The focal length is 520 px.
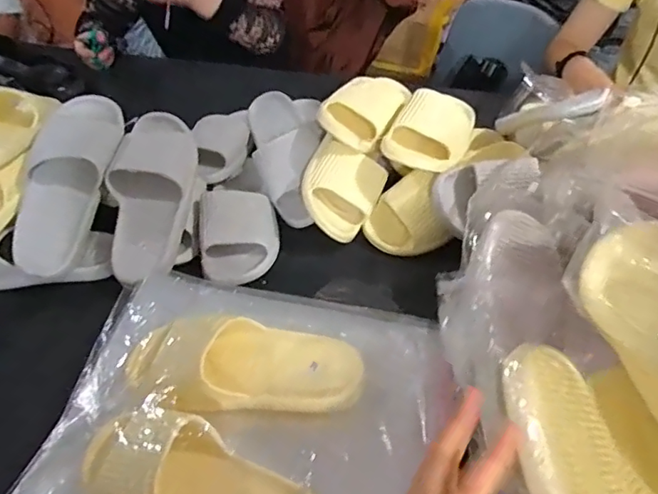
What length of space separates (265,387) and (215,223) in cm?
27.1

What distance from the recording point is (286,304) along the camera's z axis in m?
0.602

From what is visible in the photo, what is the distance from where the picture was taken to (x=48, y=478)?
0.482 metres

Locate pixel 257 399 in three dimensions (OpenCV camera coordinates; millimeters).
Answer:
(-73, 154, 527)

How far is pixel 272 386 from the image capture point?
54.3 centimetres

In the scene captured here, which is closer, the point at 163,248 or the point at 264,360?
the point at 264,360

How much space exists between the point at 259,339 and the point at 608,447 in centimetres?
33.5

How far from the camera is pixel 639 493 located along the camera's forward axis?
0.377 metres

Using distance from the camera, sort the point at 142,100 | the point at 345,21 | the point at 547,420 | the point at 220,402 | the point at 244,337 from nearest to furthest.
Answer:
the point at 547,420, the point at 220,402, the point at 244,337, the point at 142,100, the point at 345,21

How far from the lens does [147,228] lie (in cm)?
70.4

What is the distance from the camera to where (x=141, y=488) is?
0.433 m

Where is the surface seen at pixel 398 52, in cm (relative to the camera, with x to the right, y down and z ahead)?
(30.0, -84.2, 228.7)

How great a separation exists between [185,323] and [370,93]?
44.1cm

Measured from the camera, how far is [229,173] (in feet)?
2.768

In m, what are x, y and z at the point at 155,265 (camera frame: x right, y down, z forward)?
(-0.226, 0.024, 0.668)

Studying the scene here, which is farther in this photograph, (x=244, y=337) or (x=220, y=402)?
(x=244, y=337)

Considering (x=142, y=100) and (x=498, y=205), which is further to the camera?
(x=142, y=100)

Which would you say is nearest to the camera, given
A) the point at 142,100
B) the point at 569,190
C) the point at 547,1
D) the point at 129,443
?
the point at 129,443

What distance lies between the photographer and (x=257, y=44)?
1109 millimetres

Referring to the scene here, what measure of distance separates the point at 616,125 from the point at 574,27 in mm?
607

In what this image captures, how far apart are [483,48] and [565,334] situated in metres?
1.167

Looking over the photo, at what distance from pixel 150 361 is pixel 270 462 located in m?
0.162

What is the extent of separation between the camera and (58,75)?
1131 millimetres
